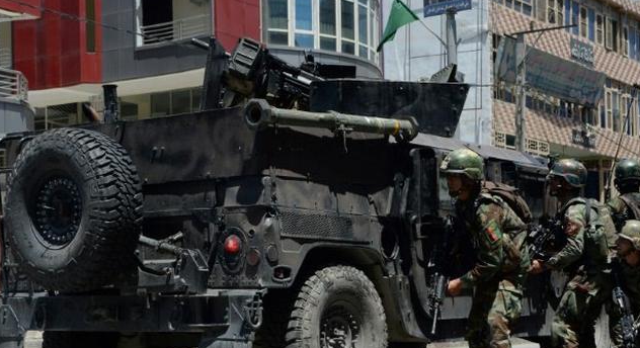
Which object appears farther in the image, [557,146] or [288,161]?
[557,146]

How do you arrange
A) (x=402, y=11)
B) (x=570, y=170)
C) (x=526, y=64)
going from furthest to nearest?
(x=526, y=64) > (x=402, y=11) > (x=570, y=170)

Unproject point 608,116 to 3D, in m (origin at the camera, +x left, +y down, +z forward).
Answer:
(-11.10, -2.20, 46.64)

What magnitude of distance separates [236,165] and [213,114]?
0.45 metres

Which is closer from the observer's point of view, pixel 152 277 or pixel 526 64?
pixel 152 277

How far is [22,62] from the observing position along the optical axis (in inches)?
1302

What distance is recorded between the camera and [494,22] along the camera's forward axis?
129 feet

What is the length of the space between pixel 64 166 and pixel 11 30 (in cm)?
2633

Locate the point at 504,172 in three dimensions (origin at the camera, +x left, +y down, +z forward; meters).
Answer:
(-1.69, -0.01, 11.08)

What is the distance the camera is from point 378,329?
8.99 metres

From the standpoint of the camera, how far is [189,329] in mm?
8333

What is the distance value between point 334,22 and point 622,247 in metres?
23.4

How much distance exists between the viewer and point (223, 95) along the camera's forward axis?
993 centimetres

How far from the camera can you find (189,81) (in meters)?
31.3

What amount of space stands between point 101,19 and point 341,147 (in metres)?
23.7

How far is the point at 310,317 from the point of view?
8.42m

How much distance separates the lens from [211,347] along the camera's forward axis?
8127mm

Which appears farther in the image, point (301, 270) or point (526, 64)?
point (526, 64)

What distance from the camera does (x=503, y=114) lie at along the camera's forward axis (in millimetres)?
39697

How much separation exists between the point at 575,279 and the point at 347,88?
7.58ft

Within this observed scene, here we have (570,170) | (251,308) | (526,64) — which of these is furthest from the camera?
(526,64)

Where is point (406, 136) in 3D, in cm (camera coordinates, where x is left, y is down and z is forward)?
(-67, -29, 938)

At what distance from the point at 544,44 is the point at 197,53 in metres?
15.8
